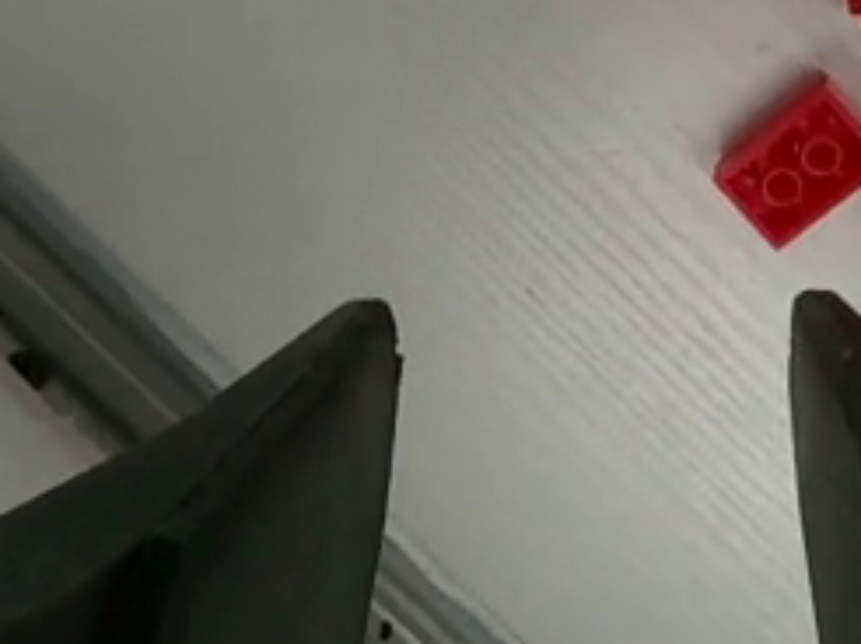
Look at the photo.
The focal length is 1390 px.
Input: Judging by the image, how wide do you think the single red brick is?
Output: 1.0 inches
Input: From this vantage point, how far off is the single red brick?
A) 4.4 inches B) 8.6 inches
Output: B) 8.6 inches
